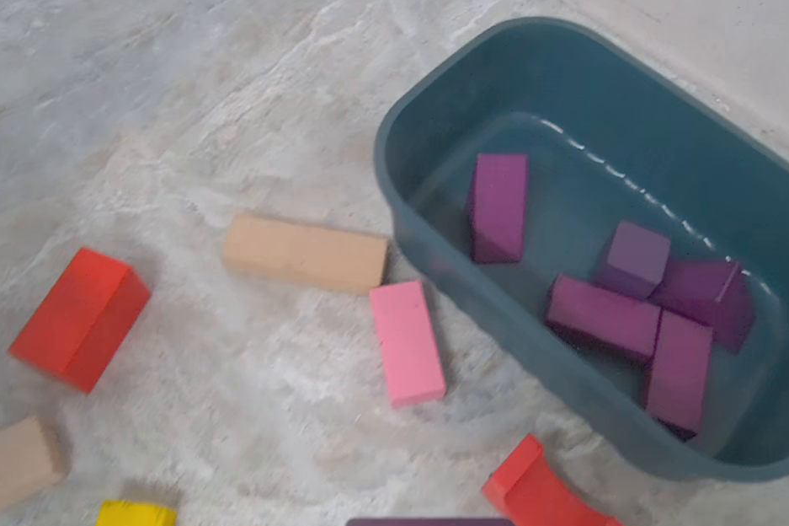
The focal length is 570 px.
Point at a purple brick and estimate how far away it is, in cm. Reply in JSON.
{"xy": [593, 315], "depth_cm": 31.4}
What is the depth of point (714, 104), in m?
0.41
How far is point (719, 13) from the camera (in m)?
0.39
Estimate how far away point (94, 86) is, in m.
0.38
